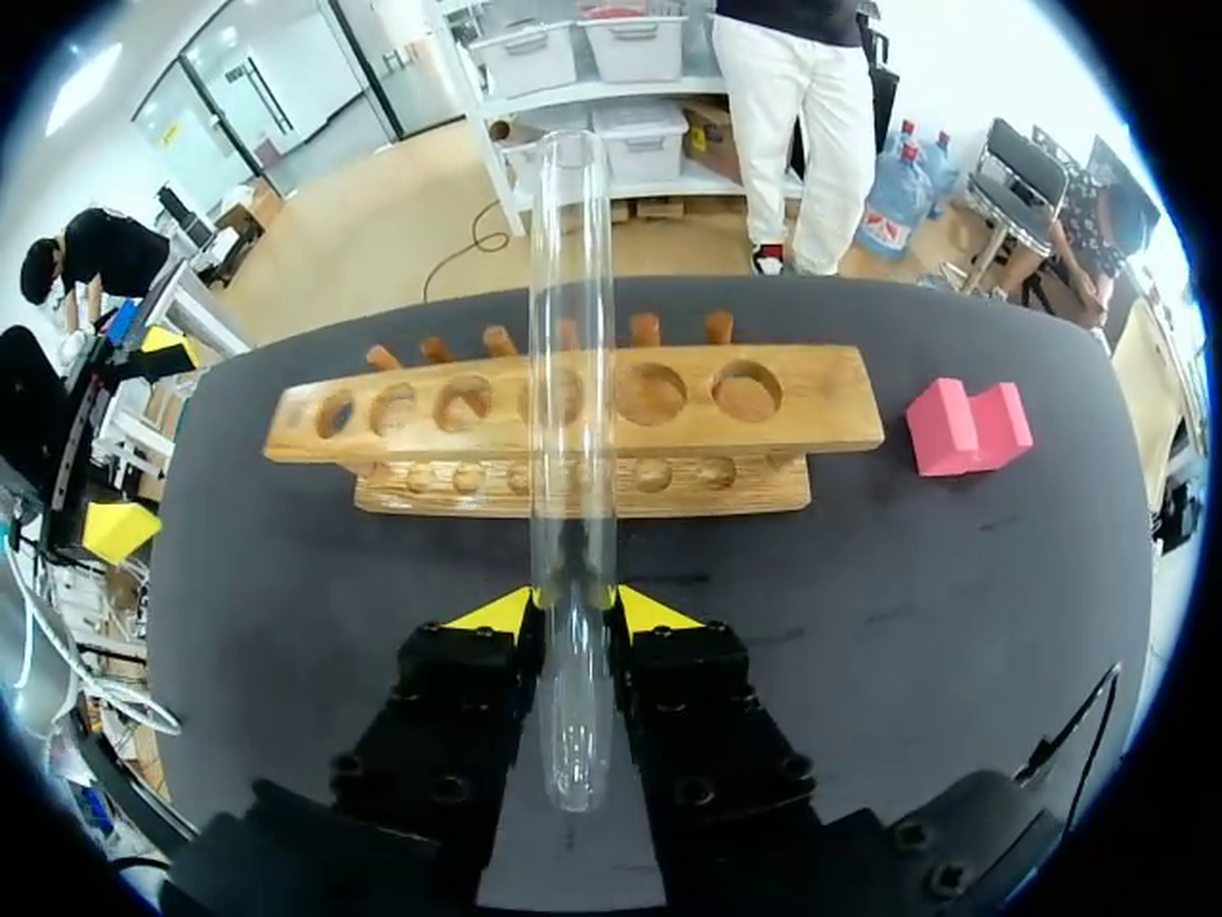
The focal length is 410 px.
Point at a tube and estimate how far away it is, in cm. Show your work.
Position in the image: (569, 396)
Opposite edges: (532, 472), (614, 471)
Apparent size = √((614 − 532)² + (472 − 471)²) = 82 px
Physical size ≈ 2.0 cm
Depth = focal length × physical size ÷ apparent size = 410 × 2.0 ÷ 82 = 10.0 cm
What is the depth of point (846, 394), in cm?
10.7
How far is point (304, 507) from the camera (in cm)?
22.2
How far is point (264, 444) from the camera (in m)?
0.251
